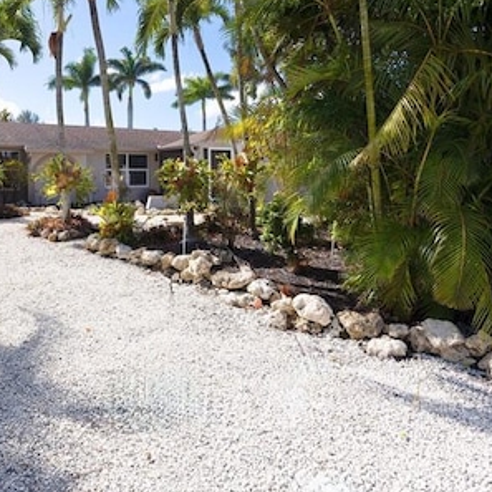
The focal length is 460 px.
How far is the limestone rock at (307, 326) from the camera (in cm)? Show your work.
Edge pixels: (293, 323), (324, 331)
Actual size: about 33.5 cm
Size in the image = sqrt((324 - 293)^2 + (331 - 323)^2) = 32 px
Depth = focal length * actual size / size in the image = 460 * 33.5 / 32 = 481.6 cm
